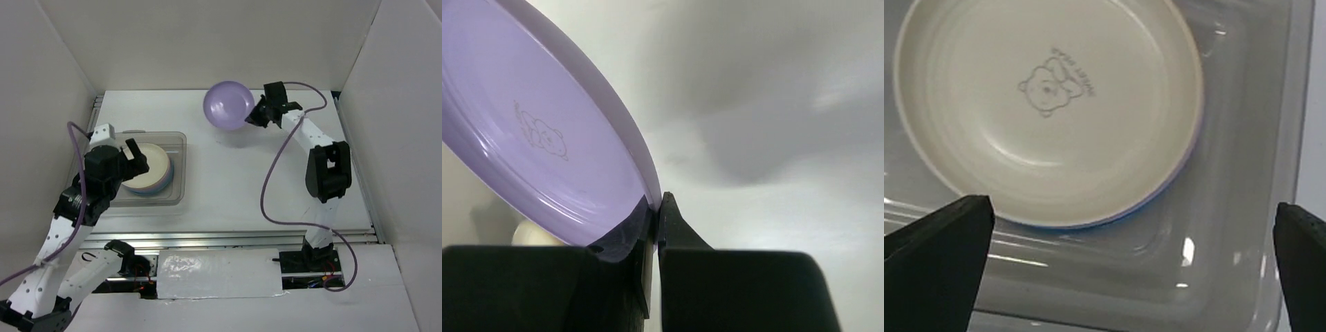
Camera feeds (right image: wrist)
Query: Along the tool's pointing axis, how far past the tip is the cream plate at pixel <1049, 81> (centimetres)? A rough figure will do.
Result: Roughly 19 cm.
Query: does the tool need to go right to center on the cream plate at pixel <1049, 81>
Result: No.
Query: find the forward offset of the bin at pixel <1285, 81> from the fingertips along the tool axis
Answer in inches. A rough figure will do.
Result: Roughly 8 in.
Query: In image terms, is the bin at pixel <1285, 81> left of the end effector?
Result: No.
